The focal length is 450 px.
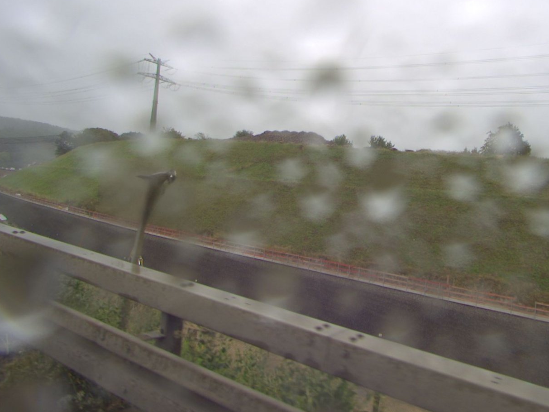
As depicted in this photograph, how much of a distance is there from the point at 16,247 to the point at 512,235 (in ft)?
143

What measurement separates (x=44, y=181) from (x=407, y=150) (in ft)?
251

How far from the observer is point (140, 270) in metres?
35.5

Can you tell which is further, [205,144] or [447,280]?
[447,280]

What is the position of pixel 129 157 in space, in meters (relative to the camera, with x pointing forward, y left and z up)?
(3.24, 0.98, 0.32)

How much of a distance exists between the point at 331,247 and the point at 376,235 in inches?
229

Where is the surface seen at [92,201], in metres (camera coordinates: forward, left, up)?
(3.12, 1.18, 0.03)

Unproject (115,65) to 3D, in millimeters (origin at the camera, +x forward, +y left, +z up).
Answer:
(3114, 1031, 887)

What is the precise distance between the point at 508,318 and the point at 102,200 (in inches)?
1575

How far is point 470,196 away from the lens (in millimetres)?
53473

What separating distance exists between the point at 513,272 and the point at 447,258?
22.8ft

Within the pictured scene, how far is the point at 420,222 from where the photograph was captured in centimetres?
5294

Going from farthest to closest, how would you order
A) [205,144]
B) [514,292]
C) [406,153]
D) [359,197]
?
1. [406,153]
2. [359,197]
3. [514,292]
4. [205,144]

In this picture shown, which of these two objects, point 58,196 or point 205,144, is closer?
point 58,196

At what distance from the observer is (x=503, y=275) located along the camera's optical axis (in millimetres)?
40680

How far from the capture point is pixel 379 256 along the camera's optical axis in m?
50.0

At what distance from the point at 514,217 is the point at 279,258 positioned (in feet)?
94.3

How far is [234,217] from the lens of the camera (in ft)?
11.2

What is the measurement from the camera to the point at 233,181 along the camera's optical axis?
11.3ft

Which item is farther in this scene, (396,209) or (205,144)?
(396,209)

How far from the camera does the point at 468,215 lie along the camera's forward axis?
5066 cm

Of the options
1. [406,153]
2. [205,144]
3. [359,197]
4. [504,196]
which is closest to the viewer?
[205,144]

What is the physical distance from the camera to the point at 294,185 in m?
74.1
